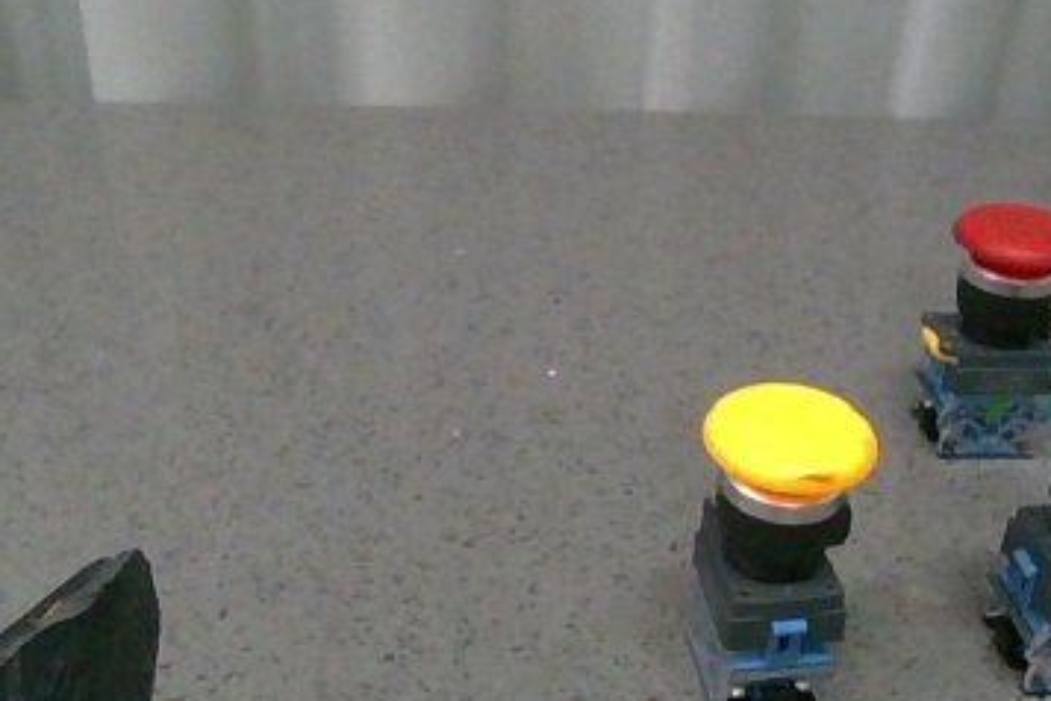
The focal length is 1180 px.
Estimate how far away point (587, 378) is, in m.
0.421
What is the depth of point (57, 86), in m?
0.705
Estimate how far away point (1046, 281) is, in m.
0.347
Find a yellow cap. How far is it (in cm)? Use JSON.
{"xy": [787, 440], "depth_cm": 25.9}
